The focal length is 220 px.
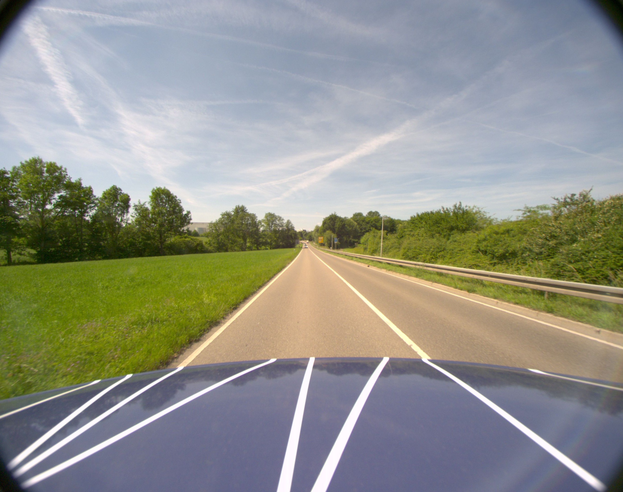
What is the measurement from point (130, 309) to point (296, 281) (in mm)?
6093

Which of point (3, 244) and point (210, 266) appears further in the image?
point (3, 244)

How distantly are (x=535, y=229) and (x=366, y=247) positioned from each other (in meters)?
23.2

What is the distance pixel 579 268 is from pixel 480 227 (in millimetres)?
14534

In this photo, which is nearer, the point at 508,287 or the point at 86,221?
the point at 508,287

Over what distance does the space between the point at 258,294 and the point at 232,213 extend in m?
77.8

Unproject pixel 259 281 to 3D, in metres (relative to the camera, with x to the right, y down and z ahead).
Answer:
(-2.20, 1.37, 9.03)

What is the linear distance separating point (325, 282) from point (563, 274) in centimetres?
883

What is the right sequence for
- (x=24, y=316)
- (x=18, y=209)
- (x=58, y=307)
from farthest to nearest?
(x=18, y=209)
(x=58, y=307)
(x=24, y=316)

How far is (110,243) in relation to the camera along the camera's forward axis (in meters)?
42.9

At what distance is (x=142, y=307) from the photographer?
608cm

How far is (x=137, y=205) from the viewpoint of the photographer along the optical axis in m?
49.8

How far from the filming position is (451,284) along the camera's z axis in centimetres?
852

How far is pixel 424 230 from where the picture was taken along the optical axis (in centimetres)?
2115

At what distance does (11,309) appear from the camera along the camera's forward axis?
19.4ft

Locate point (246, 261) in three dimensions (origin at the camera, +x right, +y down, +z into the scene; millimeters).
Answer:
(-8238, 1554, 27124)

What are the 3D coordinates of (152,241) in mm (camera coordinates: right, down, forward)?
(-39036, -1806, 53196)

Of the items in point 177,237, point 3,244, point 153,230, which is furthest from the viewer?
point 177,237

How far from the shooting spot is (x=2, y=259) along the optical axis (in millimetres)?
38073

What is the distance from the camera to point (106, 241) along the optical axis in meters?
46.6

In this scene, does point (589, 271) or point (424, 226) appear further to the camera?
point (424, 226)

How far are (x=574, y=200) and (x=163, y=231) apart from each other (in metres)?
61.2

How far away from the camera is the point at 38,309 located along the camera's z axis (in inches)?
236
